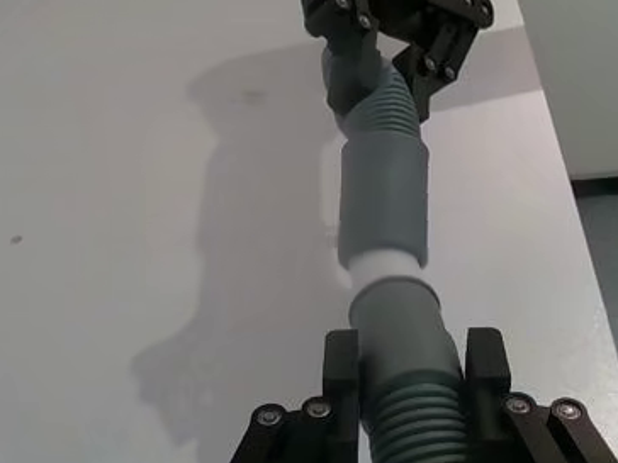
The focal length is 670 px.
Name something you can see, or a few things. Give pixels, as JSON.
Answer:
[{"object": "white band", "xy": [384, 267]}]

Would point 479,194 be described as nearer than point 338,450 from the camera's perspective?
No

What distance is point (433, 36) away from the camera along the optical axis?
0.885ft

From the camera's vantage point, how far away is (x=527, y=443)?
0.140 m

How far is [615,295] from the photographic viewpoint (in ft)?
3.404

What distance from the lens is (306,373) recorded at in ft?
0.946

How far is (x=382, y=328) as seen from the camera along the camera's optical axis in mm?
175

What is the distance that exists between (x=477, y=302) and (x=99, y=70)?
0.308 m

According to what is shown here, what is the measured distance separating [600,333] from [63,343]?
0.797 feet

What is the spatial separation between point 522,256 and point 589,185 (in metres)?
1.002

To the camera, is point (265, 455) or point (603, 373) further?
point (603, 373)

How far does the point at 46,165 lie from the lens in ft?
1.330

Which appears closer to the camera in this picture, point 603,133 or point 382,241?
point 382,241

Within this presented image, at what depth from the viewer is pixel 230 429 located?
0.902 ft

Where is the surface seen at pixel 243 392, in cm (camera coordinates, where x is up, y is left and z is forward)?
(-6.9, 2.7, 28.7)

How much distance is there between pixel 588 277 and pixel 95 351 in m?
0.232

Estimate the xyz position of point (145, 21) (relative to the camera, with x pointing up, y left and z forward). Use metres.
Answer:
(0.153, 0.117, 0.514)

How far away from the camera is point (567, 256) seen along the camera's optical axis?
0.318 meters
